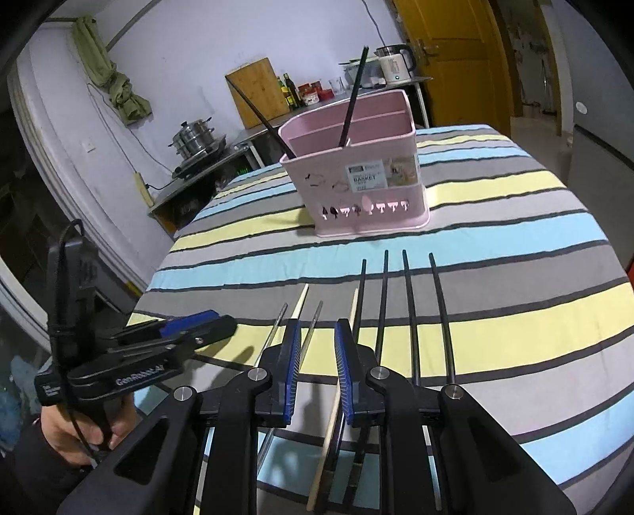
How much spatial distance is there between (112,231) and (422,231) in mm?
1373

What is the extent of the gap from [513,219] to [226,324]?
0.307m

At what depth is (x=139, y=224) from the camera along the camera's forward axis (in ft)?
3.720

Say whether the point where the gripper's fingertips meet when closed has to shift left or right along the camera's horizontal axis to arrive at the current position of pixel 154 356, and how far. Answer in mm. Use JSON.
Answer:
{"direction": "left", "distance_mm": 96}

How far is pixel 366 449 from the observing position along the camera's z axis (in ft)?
0.430

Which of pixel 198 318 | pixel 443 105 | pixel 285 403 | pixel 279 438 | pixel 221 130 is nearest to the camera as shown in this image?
pixel 285 403

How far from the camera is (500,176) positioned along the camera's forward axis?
0.827 feet

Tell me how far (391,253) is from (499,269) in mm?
113

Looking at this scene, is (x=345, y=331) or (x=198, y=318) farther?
(x=198, y=318)

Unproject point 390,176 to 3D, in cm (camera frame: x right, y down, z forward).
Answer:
(7.5, -8.9, 22.5)

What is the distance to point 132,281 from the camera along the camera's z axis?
3.753 feet

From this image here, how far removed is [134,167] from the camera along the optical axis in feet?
3.803

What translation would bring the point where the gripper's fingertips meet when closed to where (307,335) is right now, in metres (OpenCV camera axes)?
(-0.009, 0.027, 0.089)

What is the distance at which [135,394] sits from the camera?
0.236m

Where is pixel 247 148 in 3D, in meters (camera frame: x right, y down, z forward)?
(-0.353, -0.612, 1.137)

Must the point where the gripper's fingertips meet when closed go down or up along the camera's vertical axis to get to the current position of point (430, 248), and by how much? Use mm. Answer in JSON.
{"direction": "up", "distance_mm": 54}

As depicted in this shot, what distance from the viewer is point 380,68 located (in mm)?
1082

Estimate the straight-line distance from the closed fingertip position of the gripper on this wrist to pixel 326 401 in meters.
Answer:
0.079

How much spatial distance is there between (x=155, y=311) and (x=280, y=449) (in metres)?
0.326

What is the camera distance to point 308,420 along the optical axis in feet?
0.529

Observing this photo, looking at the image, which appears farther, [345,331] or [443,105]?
[443,105]

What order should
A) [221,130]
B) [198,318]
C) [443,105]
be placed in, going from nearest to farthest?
[198,318]
[443,105]
[221,130]

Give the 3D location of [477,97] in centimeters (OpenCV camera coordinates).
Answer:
(114.7, -119.6, 112.2)

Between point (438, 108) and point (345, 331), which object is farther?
point (438, 108)

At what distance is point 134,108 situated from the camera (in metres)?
1.046

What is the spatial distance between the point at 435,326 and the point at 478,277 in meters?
0.062

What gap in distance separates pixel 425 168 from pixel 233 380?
1.226 feet
